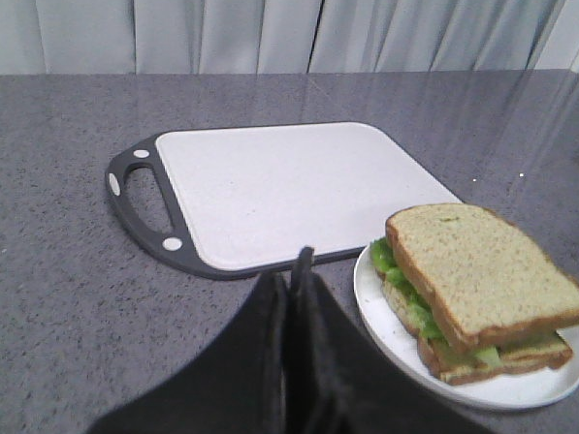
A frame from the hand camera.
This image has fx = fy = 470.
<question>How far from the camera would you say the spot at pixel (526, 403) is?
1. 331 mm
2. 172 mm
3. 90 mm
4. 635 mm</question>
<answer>1</answer>
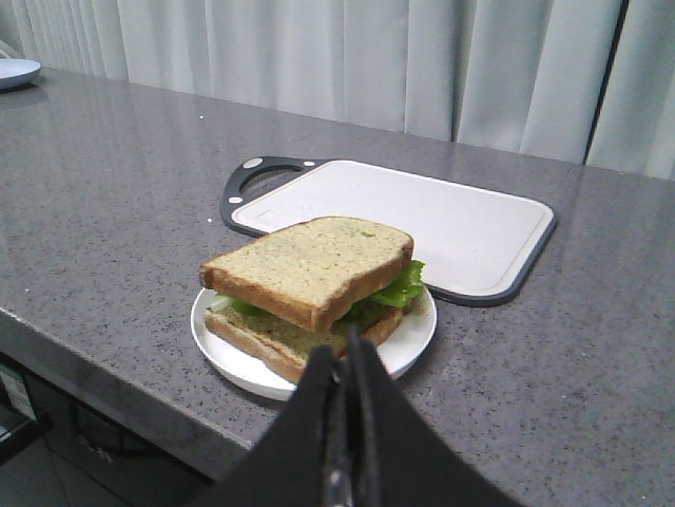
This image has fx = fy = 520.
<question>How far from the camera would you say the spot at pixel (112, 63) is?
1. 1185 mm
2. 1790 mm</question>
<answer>1</answer>
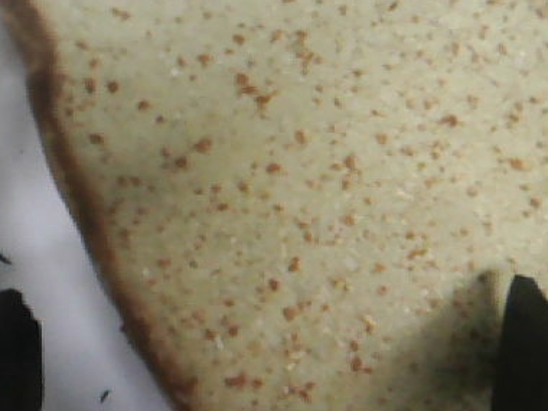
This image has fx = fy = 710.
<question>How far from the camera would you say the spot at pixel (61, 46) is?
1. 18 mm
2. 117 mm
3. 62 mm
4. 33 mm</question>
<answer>2</answer>
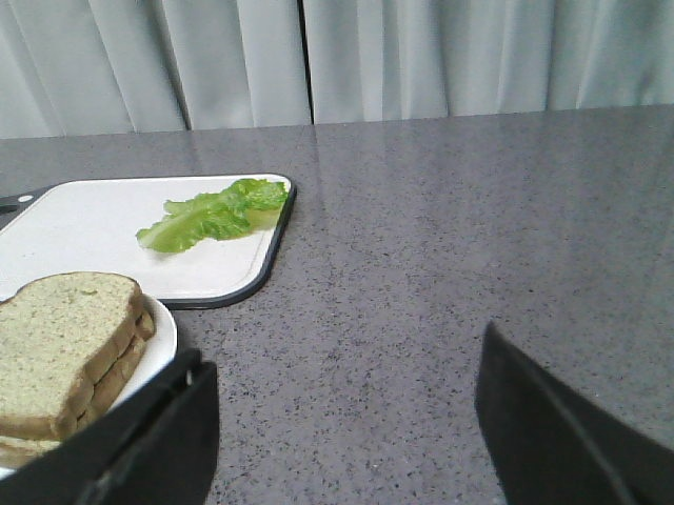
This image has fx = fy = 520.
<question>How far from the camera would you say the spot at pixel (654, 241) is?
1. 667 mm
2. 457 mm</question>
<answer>2</answer>
